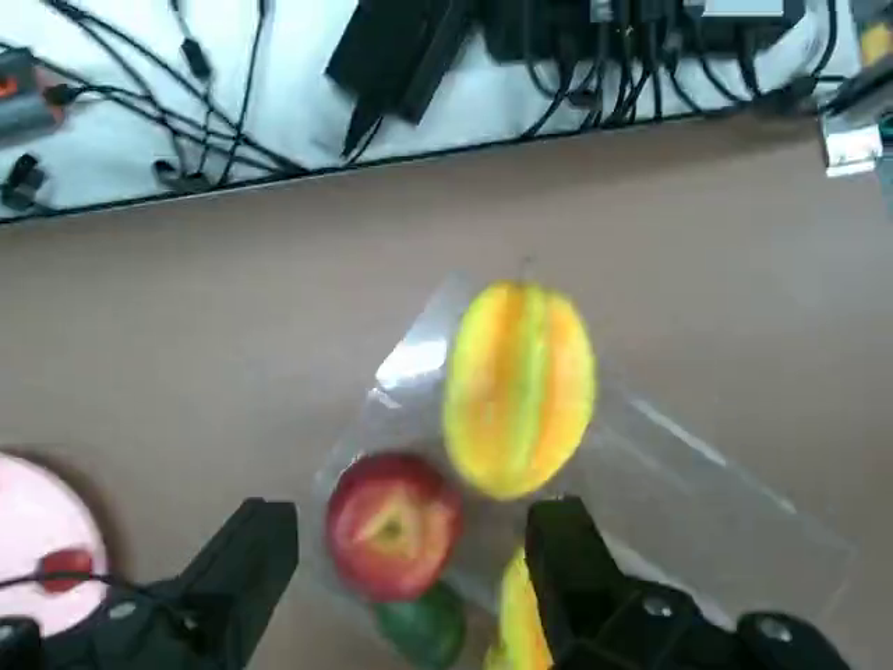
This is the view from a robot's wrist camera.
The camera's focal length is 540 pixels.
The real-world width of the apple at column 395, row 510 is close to 7cm.
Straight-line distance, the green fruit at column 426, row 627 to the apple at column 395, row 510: 12cm.
